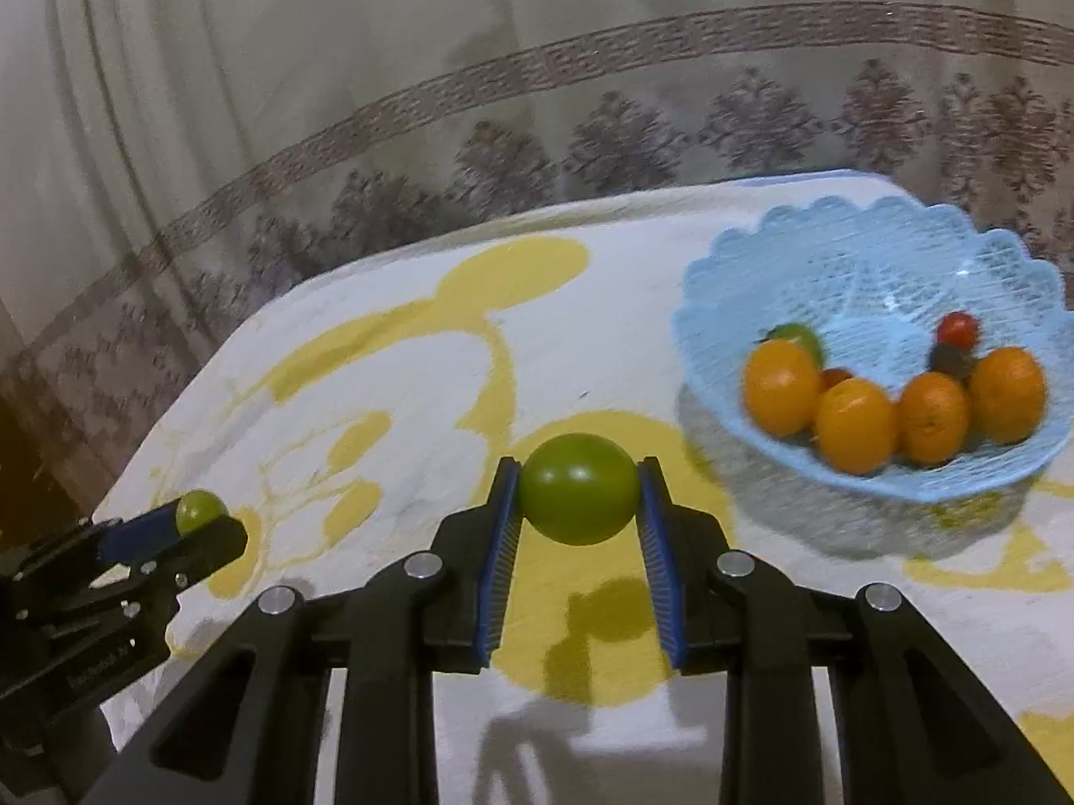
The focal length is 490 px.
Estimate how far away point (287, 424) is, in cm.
34.4
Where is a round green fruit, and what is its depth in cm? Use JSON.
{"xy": [578, 484], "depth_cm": 10.8}
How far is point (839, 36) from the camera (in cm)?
39.0
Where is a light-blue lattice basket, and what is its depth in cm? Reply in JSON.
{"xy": [874, 275], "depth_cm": 26.3}
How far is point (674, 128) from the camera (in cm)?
50.2
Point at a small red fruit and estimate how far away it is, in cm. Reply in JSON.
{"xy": [959, 329], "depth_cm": 20.0}
